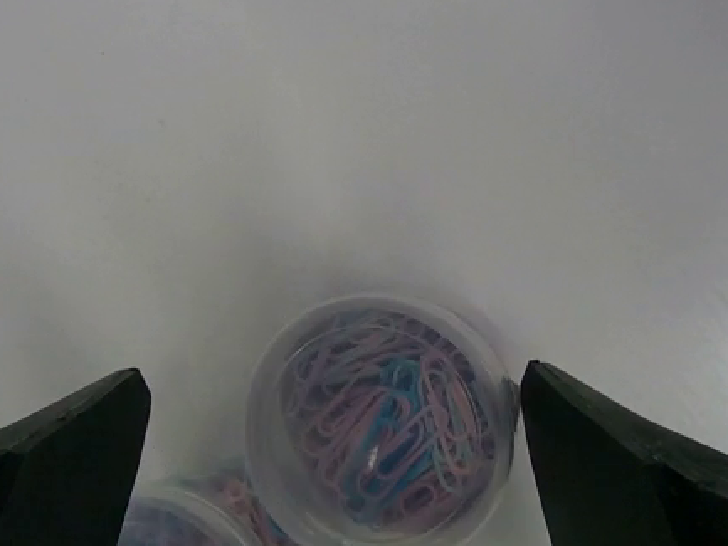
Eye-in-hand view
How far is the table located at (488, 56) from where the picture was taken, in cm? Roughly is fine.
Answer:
approximately 19 cm
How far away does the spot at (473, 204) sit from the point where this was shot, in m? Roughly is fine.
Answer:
approximately 0.19 m
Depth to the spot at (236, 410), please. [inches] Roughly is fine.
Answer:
approximately 8 in
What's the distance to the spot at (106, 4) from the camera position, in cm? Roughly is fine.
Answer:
approximately 23 cm
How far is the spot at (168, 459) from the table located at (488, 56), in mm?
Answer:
approximately 155 mm
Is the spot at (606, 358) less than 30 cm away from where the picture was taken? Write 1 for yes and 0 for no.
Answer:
1
